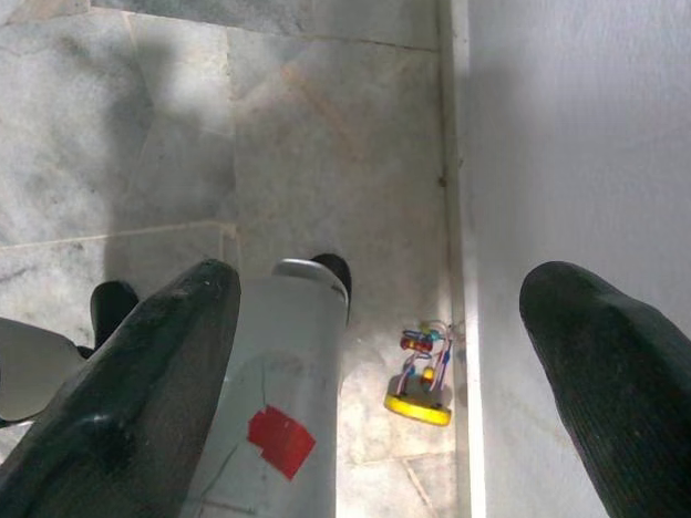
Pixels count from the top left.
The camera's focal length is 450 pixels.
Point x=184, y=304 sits 0.074 m from the camera.
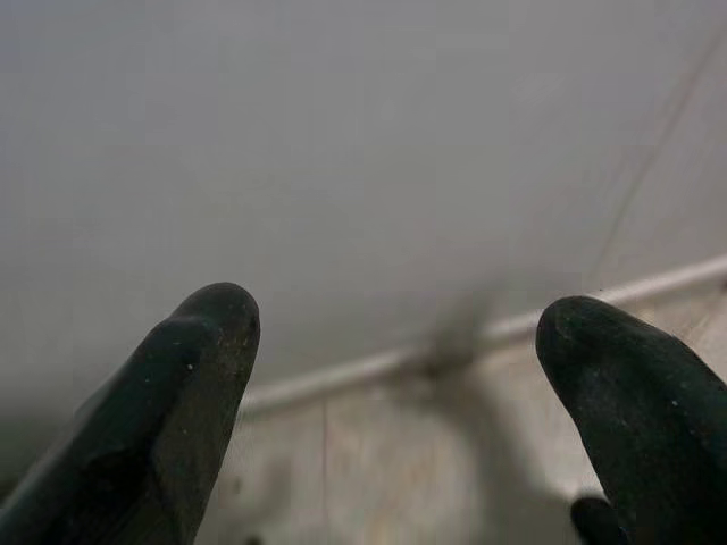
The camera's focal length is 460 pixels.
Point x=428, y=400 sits 0.748 m from the camera.
